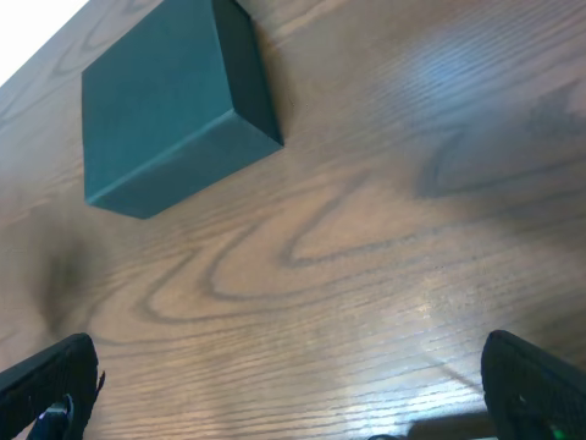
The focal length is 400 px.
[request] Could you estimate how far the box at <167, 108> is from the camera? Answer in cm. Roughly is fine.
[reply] roughly 37cm
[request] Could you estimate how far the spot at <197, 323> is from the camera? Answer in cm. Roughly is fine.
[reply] roughly 40cm
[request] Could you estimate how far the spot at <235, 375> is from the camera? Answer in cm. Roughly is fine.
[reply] roughly 37cm
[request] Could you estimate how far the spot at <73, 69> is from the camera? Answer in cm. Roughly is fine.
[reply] roughly 65cm
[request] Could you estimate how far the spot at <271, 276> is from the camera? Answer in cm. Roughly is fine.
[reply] roughly 37cm
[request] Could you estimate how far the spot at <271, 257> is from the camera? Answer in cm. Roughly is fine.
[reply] roughly 37cm
